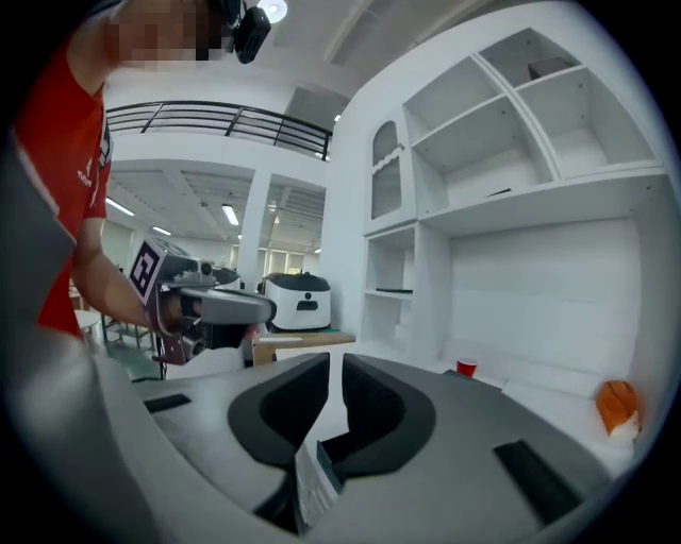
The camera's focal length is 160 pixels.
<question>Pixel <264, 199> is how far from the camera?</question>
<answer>The camera is 1.72 m from pixel <264, 199>.</answer>
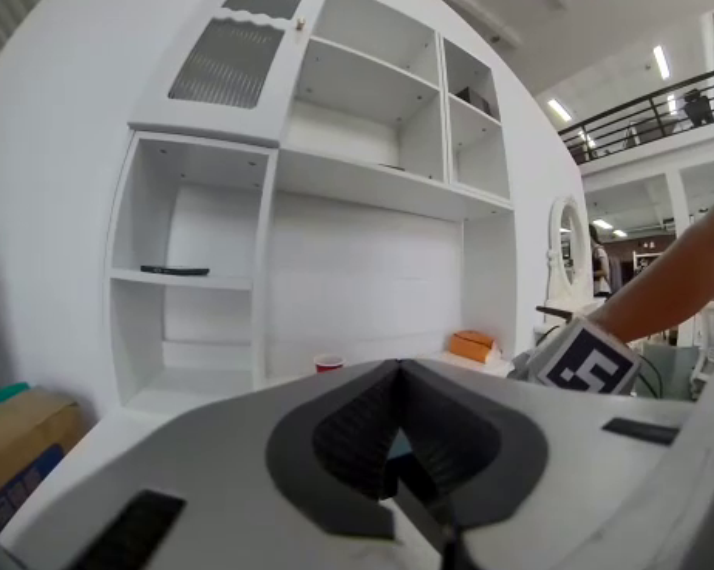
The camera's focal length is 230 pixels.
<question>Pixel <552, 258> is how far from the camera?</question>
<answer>The camera is 1.09 m from pixel <552, 258>.</answer>
